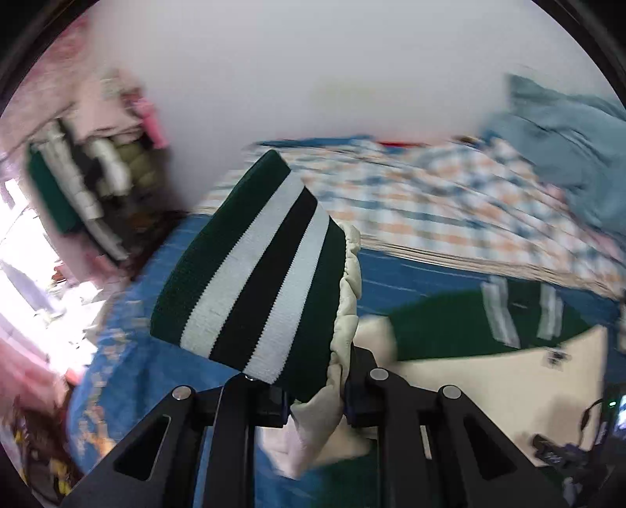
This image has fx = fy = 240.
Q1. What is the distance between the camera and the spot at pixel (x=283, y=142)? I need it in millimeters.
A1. 926 mm from the camera.

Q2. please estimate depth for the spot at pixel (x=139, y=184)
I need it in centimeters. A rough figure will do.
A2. 108 cm from the camera.

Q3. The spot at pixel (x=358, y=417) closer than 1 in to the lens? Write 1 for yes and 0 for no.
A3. 0

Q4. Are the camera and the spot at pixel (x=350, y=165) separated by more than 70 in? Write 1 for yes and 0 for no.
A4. 0

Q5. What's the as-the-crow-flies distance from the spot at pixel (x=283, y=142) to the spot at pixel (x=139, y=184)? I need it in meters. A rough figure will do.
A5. They're about 0.93 m apart.

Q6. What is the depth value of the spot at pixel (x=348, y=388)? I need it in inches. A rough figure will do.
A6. Looks like 3 in.

